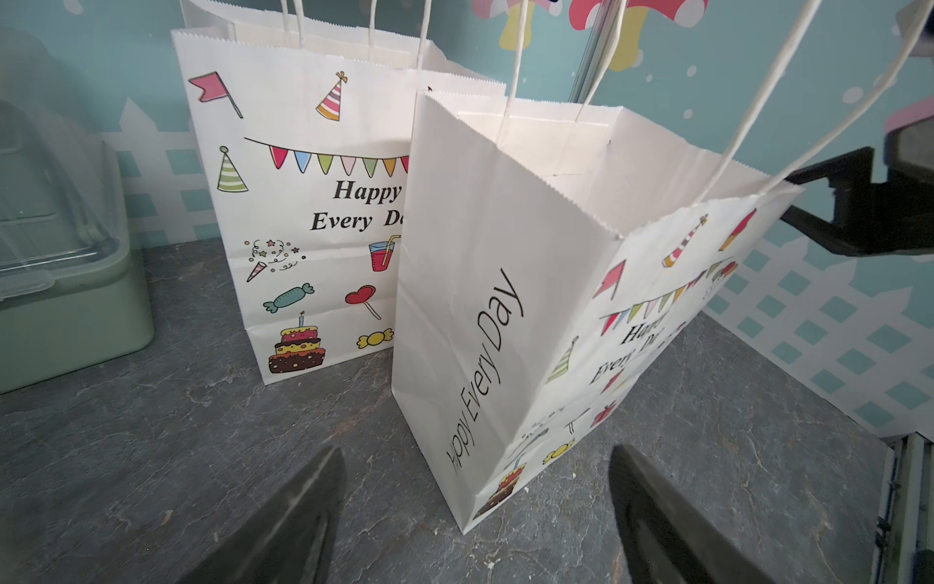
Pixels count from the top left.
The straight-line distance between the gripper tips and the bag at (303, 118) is 21.1 cm.
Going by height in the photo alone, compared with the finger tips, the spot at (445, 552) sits lower.
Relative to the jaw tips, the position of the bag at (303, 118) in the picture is higher.
